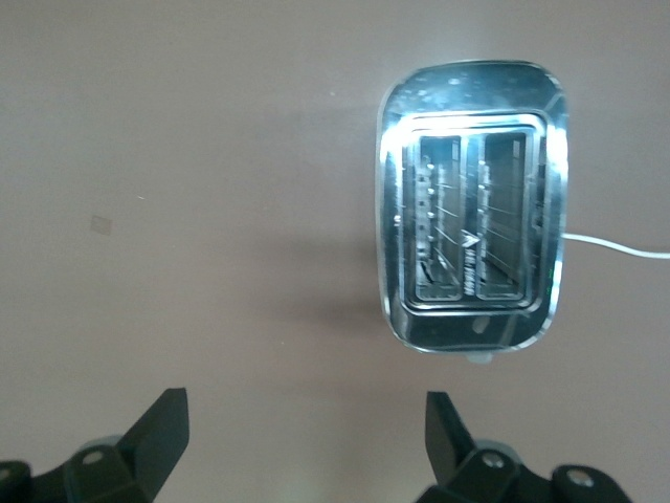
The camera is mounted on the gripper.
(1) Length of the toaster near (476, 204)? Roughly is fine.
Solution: About 25 cm.
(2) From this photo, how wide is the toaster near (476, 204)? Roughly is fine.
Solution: Maybe 16 cm.
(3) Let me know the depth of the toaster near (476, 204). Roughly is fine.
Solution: 34 cm.
